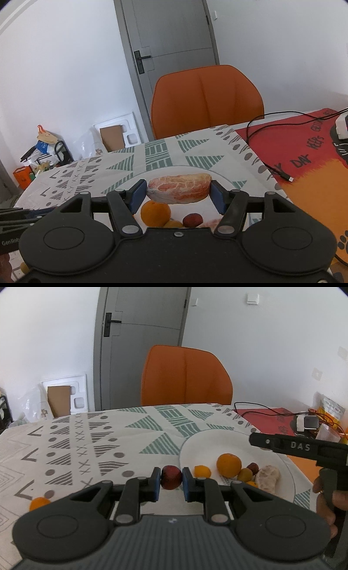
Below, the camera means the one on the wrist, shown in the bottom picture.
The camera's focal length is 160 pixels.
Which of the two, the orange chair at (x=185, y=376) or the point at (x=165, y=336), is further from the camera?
the point at (x=165, y=336)

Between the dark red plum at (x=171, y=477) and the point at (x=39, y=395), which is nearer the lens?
the dark red plum at (x=171, y=477)

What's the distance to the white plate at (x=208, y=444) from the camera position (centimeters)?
29.4 centimeters

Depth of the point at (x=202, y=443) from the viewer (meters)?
0.287 meters

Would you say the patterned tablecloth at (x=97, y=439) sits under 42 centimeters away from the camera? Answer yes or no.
yes

